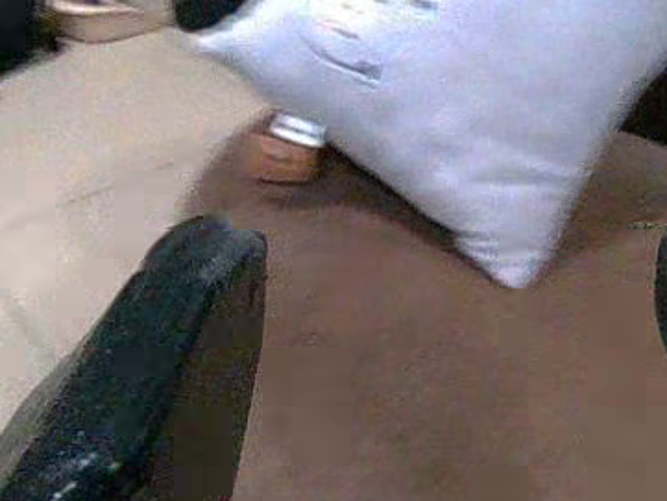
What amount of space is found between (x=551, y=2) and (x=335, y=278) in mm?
218

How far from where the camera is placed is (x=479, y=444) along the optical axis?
0.393m

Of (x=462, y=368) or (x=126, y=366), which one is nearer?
(x=126, y=366)

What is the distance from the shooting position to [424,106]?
43.9cm

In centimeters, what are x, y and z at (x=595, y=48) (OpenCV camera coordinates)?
(16.3, -12.5, 44.5)

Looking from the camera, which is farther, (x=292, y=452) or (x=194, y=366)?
(x=292, y=452)

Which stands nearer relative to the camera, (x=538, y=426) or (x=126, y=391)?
(x=126, y=391)

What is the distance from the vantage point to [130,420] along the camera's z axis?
0.062 meters

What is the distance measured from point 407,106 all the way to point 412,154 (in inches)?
1.16

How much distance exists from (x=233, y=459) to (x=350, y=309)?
37.4 centimetres

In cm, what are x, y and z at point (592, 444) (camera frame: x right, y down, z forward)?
(13.7, 10.2, 39.1)

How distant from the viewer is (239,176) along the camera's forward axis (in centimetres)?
59.0

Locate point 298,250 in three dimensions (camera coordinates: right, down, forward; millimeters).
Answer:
(-22, 0, 501)

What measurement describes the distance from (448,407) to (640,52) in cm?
25.9

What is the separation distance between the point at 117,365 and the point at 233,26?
46.2 centimetres

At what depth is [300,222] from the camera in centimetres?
51.8

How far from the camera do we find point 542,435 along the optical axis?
0.394 metres

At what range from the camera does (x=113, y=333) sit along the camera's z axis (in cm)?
7.1

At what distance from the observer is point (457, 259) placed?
0.482 m

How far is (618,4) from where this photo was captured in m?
0.448

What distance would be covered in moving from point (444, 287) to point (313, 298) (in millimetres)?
82
